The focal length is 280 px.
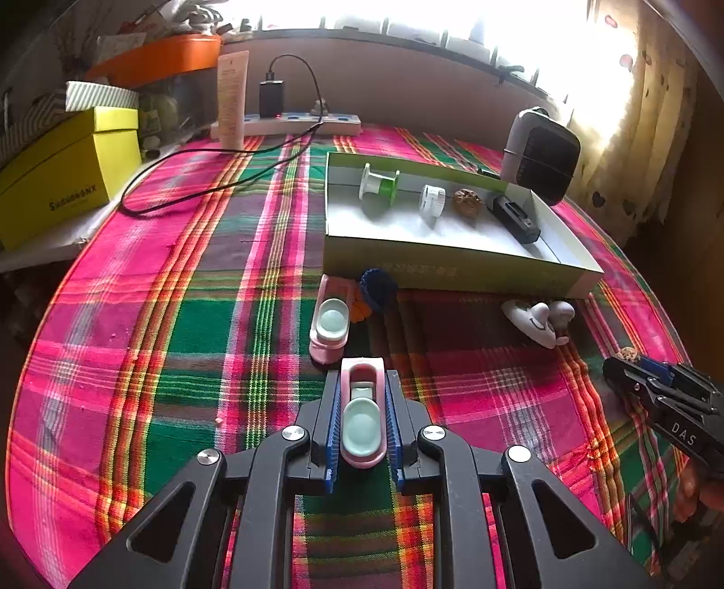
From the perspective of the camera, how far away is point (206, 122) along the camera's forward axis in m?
0.464

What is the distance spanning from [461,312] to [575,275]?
0.366 ft

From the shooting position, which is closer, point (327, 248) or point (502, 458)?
point (502, 458)

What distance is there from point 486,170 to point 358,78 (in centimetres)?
35.2

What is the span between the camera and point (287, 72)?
0.454m

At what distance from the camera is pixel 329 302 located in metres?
0.133

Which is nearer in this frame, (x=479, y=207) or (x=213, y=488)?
(x=213, y=488)

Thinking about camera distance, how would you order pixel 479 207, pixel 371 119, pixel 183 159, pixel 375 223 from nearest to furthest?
1. pixel 375 223
2. pixel 479 207
3. pixel 183 159
4. pixel 371 119

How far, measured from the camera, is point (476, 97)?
518 millimetres

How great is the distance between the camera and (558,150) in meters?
0.280

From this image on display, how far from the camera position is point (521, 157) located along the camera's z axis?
0.997ft

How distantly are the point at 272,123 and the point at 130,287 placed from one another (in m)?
0.356

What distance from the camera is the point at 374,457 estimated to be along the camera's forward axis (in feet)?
0.300

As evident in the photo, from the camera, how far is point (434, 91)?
1.681 feet

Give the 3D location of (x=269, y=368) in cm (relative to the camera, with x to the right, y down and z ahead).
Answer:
(-4.6, 3.6, 12.8)

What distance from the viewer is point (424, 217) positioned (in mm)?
243

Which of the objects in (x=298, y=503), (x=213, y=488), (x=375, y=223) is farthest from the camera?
(x=375, y=223)

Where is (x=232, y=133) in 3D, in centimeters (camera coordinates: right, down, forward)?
(-17.0, -21.5, 29.7)

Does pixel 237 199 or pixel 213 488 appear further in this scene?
pixel 237 199

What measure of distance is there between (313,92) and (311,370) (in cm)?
61.4

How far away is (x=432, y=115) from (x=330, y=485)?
0.708 metres

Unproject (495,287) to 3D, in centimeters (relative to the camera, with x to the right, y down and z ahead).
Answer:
(9.3, -0.5, 18.0)

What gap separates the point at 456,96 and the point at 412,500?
0.736 m
